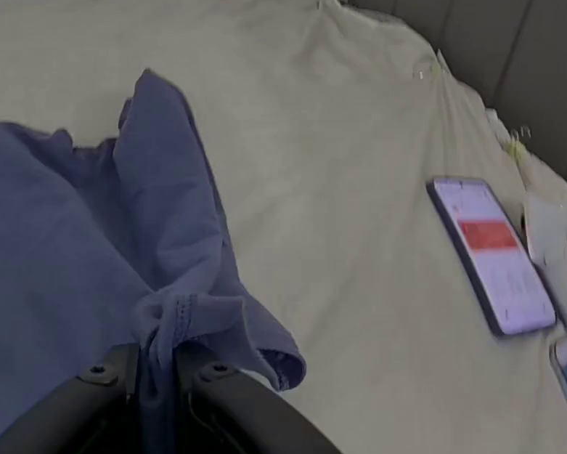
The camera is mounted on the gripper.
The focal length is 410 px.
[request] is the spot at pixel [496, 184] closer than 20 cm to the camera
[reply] No
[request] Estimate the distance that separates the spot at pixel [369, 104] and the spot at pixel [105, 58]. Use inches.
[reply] Approx. 13.5 in
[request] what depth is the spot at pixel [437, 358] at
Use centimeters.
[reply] Approx. 28.1 cm
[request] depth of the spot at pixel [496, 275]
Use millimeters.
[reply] Approx. 338 mm
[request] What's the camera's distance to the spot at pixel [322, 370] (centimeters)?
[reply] Approx. 25.8 cm
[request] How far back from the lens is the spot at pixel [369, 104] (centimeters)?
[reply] Approx. 48.9 cm
